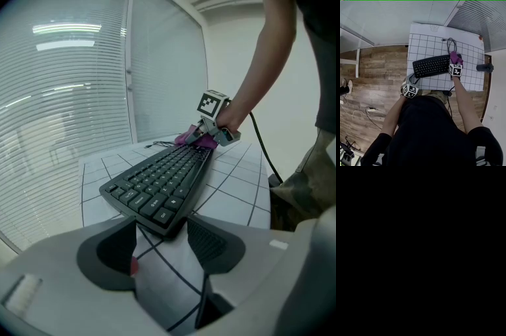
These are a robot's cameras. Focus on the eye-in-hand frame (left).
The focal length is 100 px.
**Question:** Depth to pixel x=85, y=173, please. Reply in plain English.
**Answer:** Estimated at 25.2 centimeters.

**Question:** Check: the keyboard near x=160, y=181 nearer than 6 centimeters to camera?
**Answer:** No

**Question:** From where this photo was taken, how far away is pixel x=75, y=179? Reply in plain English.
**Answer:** About 42.7 centimeters from the camera.

